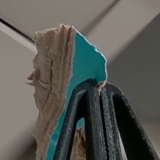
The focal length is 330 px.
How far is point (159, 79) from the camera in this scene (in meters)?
0.68

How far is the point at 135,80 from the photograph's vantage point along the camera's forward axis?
0.68 meters

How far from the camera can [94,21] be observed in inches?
18.63

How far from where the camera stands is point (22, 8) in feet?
1.55

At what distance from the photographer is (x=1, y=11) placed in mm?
482

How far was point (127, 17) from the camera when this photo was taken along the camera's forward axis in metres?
0.46

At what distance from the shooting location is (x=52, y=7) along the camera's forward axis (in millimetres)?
467

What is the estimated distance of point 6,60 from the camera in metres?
0.52

